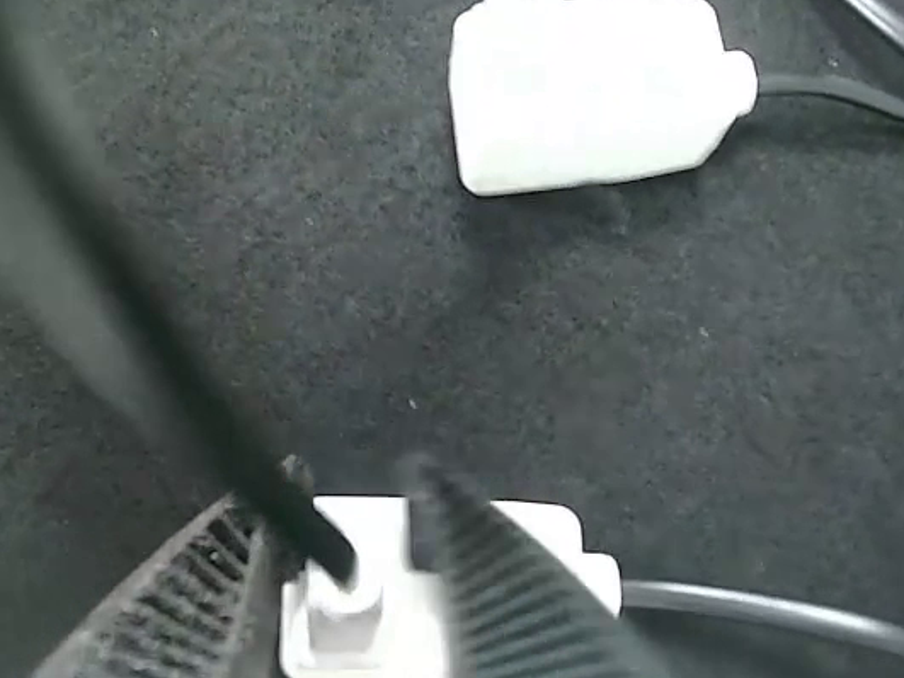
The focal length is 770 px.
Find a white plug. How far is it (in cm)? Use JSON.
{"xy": [612, 87], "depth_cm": 14.1}
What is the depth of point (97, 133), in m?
0.16
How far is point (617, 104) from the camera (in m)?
0.14
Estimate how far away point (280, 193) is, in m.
0.16
